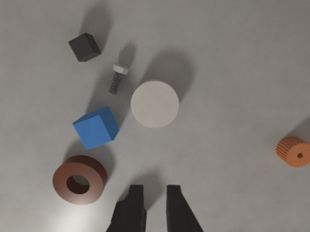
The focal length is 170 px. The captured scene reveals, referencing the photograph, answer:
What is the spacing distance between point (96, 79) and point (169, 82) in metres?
0.089

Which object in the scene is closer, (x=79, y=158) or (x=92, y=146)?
(x=92, y=146)

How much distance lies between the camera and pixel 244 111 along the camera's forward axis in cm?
21.9

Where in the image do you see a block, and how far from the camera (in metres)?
[85, 47], 0.180 metres

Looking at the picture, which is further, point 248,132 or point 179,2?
point 248,132

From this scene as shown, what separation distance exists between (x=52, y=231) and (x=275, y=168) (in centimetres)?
36.0

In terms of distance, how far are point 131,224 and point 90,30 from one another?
0.662 feet

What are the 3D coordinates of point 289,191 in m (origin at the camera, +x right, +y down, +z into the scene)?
(0.196, 0.111, 0.254)

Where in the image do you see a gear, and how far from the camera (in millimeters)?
[294, 151], 212 millimeters

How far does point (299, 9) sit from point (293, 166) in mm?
181

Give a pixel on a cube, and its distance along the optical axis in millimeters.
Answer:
(97,127), 192 millimeters

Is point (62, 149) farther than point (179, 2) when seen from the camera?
Yes

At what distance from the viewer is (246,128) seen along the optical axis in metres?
0.226

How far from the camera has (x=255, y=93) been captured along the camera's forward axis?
212mm

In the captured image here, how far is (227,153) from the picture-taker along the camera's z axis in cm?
23.7

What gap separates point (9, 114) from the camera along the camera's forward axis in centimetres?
22.7

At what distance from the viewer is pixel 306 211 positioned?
0.263 metres

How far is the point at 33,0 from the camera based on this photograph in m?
0.187

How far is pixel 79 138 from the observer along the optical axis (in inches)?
9.26

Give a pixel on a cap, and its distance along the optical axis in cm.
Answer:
(154,103), 19.7 cm

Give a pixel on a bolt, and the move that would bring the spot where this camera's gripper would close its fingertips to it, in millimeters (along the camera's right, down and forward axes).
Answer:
(117, 77), offset (-43, -81, 123)

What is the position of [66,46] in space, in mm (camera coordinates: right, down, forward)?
(-102, -81, 200)
